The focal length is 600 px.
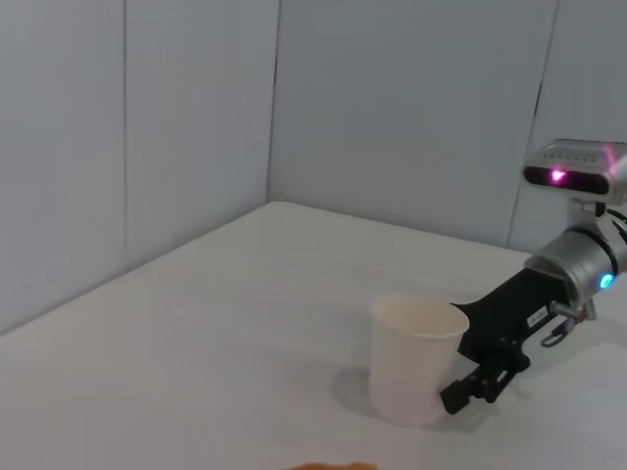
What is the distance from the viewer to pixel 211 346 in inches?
20.62

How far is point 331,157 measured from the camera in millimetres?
934

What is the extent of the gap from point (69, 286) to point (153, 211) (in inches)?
5.60

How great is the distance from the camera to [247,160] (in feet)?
2.92

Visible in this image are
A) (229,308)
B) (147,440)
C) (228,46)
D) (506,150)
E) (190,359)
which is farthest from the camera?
(506,150)

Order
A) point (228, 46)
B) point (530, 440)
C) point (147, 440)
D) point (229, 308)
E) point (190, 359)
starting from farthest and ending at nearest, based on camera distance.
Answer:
point (228, 46), point (229, 308), point (190, 359), point (530, 440), point (147, 440)

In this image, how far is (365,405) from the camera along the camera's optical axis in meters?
0.47

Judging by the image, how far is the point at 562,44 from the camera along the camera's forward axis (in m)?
0.78

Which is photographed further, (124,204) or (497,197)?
(497,197)

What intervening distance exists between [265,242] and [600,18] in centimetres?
51.2

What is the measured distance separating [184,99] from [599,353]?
52.1 cm

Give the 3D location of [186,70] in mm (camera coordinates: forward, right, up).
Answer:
(680, -136, 189)

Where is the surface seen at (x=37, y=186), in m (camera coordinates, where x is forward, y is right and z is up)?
(0.506, -0.226, 0.043)

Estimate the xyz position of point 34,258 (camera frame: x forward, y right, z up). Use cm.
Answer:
(52.1, -23.5, -1.8)

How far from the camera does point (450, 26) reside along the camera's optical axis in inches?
32.26

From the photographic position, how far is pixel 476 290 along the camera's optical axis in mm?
724

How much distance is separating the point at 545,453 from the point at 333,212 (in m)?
0.57

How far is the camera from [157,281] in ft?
2.08

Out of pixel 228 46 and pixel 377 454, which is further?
pixel 228 46

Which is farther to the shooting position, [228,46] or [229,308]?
[228,46]

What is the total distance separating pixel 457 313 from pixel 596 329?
0.959 feet

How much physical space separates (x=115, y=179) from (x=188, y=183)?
0.481ft

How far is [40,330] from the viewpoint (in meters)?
0.52
